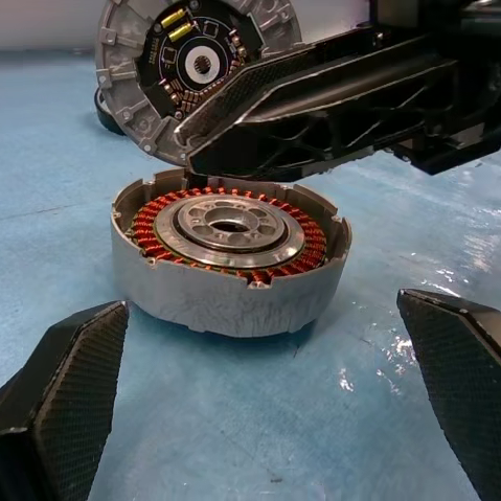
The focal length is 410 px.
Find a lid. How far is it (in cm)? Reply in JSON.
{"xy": [191, 64], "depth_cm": 17.1}
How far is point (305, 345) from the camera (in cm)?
14.7
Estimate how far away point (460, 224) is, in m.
0.24
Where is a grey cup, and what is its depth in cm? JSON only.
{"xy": [225, 302], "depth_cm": 12.4}
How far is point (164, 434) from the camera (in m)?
0.11
